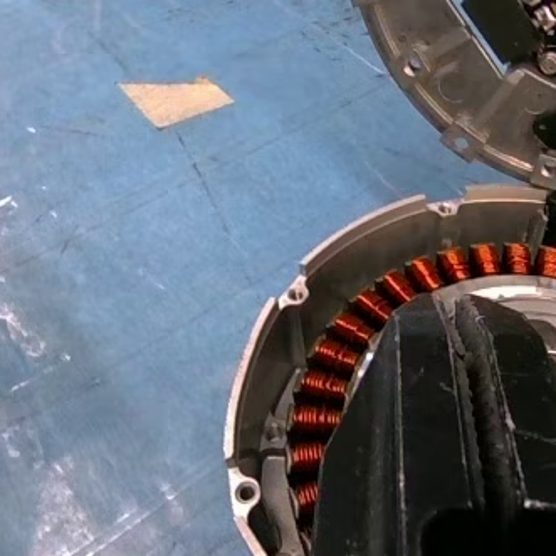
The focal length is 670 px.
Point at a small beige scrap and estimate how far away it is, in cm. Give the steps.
Location: (168, 106)
Endpoints: (137, 107), (230, 99)
Size in pixels = √((230 − 137)² + (107 − 99)²) = 93 px
Actual size ≈ 2.8 cm
Distance = focal length × actual size / size in pixels = 670 × 2.8 / 93 = 20.2 cm
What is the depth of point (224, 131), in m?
0.191
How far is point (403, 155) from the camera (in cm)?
18.2
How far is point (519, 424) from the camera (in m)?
0.066
